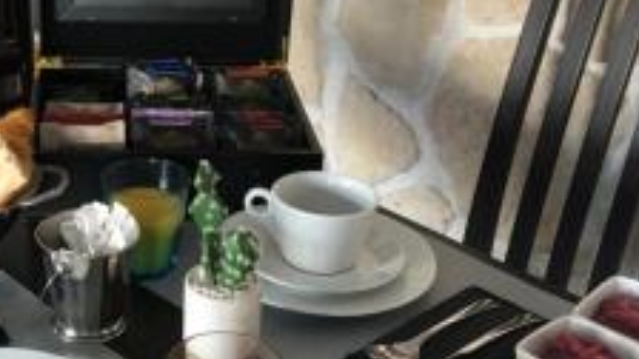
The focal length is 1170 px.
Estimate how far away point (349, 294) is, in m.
1.112
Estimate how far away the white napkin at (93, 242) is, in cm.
106.7
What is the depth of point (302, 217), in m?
1.134
